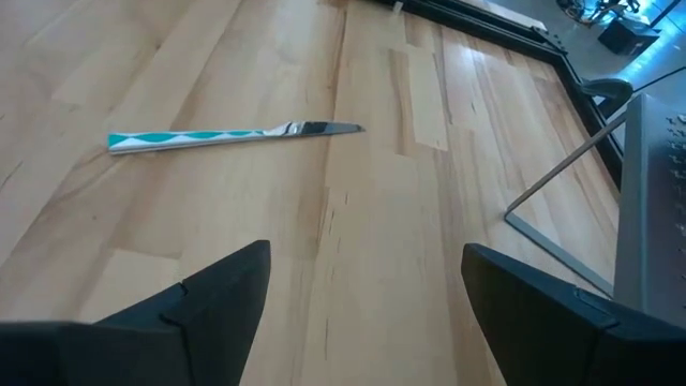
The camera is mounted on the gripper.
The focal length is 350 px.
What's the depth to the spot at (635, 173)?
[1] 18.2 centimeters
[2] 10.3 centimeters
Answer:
[1]
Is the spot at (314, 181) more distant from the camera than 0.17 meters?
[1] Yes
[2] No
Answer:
[1]
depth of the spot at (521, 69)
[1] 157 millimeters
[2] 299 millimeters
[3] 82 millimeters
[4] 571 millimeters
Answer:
[4]
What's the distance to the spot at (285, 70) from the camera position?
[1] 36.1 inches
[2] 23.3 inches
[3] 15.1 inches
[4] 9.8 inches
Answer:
[3]
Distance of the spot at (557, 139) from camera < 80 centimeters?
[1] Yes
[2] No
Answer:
[1]
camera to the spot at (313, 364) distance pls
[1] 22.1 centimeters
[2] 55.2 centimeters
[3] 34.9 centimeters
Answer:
[1]
